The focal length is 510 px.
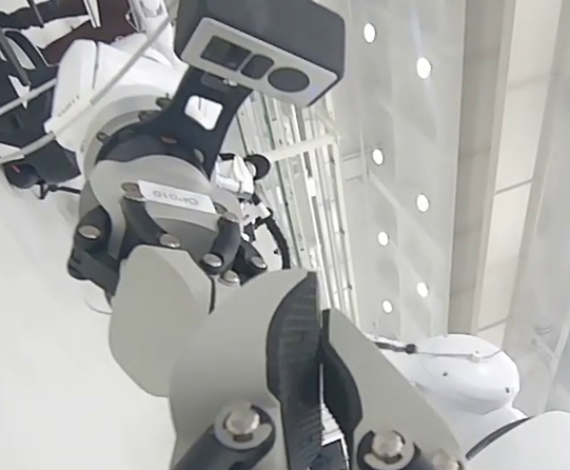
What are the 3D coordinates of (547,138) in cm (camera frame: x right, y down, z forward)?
(282.9, -104.6, 543.9)

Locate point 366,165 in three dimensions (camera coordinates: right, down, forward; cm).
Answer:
(108.8, -90.4, 684.1)

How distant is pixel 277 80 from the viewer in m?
0.227

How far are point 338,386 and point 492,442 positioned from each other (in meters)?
0.416

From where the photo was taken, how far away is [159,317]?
0.184m

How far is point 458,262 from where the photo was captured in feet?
20.970

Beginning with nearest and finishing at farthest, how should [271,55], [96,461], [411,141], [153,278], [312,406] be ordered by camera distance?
[312,406] < [153,278] < [271,55] < [96,461] < [411,141]

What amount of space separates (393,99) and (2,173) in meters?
4.451

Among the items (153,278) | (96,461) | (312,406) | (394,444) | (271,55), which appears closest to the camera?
(394,444)

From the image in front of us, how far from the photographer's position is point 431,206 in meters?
6.276

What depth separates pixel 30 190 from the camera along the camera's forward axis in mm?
3265

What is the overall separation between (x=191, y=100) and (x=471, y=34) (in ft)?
19.208

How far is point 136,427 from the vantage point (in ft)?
11.002

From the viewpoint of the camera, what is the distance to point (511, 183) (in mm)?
5711

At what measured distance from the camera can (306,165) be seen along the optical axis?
22.167 feet

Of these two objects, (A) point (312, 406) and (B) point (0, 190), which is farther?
(B) point (0, 190)

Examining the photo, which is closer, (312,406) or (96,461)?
(312,406)

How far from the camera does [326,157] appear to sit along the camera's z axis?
22.086 ft

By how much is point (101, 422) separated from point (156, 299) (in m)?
3.029

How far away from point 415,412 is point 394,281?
23.973ft

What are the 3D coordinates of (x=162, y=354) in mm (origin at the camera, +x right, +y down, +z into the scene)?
(-45, 44, 185)

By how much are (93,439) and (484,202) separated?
492.4cm

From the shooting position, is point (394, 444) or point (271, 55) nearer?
point (394, 444)
